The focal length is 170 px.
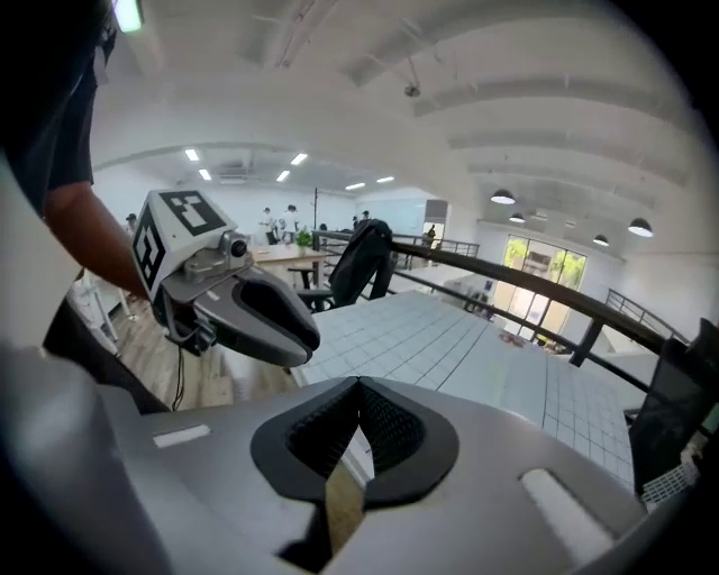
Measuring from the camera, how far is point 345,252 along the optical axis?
1.213 m

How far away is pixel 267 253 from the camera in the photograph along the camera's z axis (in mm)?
1751

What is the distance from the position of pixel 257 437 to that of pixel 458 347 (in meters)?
0.629

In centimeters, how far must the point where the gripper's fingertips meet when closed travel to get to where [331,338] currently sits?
44.4

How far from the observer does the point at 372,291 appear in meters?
1.158

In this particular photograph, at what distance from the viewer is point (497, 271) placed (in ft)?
2.340

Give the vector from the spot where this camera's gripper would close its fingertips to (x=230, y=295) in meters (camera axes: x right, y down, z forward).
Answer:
(-0.101, -0.050, 0.014)

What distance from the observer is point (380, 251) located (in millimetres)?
1036

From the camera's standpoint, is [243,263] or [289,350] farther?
[243,263]

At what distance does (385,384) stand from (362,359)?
0.385 metres

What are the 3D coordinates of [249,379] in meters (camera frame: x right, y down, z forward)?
(-0.845, 0.659, 1.069)

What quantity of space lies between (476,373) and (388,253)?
81.8cm

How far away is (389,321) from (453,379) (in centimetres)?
31.6

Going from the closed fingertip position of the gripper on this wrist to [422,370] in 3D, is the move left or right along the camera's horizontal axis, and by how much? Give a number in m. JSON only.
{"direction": "right", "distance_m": 0.178}

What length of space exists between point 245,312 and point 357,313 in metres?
0.584

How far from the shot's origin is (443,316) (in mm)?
727

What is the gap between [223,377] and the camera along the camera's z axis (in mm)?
1017

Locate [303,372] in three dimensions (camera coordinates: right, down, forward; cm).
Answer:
(-14.6, 20.3, 39.5)

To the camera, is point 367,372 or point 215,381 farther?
point 215,381

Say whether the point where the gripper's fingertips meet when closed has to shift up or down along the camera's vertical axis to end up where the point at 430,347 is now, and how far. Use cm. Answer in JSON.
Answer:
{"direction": "down", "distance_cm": 13.0}

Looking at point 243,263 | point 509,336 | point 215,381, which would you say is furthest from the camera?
point 215,381

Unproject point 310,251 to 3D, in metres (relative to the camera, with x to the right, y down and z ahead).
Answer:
(-0.629, -0.508, 2.016)

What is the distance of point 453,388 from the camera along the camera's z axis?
0.374 metres

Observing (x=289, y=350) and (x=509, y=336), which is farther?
(x=509, y=336)

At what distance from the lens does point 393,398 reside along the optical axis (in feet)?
0.263

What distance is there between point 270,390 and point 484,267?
154.6 cm

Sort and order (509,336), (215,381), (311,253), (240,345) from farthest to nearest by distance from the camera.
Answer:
1. (311,253)
2. (215,381)
3. (509,336)
4. (240,345)
